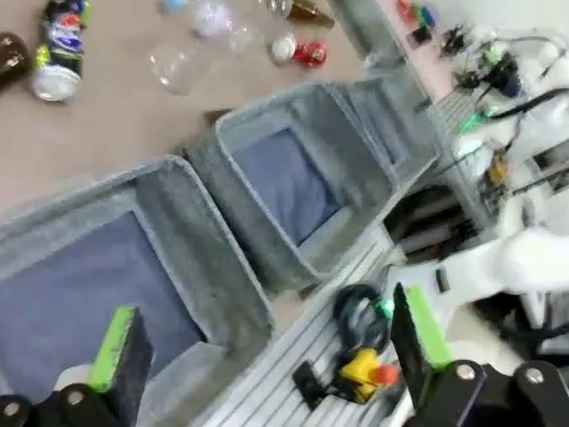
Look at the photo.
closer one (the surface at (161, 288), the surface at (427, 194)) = surface at (161, 288)
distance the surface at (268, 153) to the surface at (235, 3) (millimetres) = 257
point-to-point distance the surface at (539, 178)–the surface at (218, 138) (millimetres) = 2472
